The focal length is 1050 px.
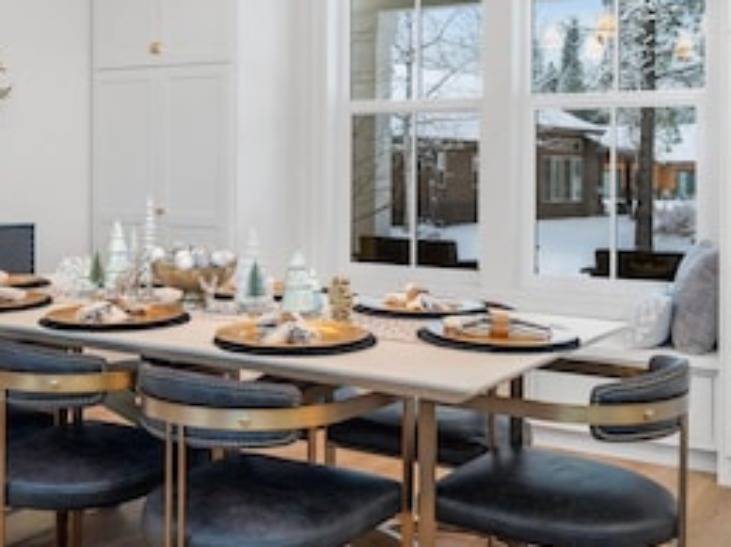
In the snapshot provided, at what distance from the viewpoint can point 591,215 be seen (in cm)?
496

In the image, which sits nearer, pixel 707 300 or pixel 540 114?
pixel 707 300

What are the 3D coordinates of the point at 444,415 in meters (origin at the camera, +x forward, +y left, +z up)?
(3.14, -0.23, -0.41)

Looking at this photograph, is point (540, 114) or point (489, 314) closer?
point (489, 314)

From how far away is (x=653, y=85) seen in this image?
188 inches

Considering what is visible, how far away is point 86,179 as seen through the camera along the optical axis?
5751 mm

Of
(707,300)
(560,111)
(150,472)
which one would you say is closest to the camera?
(150,472)

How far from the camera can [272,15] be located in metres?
5.44

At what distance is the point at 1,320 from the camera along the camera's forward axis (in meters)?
2.96

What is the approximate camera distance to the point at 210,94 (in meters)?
5.31

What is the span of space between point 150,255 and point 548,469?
1.39 metres

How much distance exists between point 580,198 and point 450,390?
9.71 ft

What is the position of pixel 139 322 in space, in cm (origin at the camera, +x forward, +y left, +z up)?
(282, 61, -13)

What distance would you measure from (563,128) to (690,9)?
78 centimetres

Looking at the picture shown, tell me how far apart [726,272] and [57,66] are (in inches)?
139

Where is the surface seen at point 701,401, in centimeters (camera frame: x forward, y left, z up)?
(421, -130, -49)

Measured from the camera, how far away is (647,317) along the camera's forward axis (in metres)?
4.37

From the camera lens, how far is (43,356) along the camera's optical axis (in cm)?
255

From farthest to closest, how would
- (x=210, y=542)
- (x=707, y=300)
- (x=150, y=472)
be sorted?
(x=707, y=300) → (x=150, y=472) → (x=210, y=542)

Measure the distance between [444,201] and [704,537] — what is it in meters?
2.30

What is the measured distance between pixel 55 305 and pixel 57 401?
0.62m

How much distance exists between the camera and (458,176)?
17.5 ft
